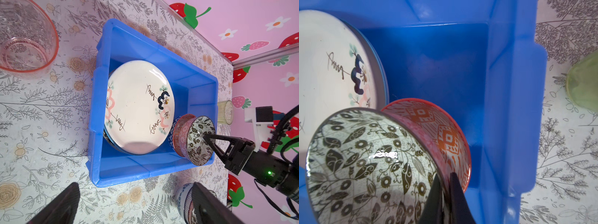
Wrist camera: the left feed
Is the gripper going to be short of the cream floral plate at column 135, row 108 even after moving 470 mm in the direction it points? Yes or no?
No.
